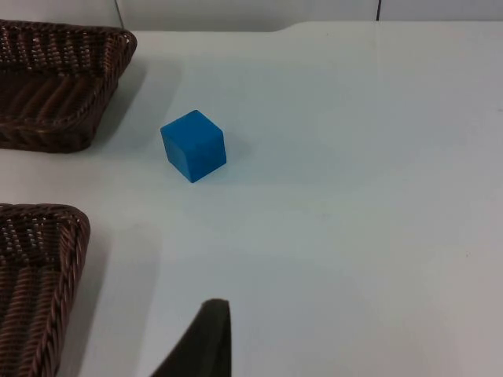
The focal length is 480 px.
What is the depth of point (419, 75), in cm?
62.7
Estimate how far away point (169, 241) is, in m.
0.48
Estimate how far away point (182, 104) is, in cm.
61.8
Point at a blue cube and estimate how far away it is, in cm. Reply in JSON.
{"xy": [192, 140], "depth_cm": 49.9}
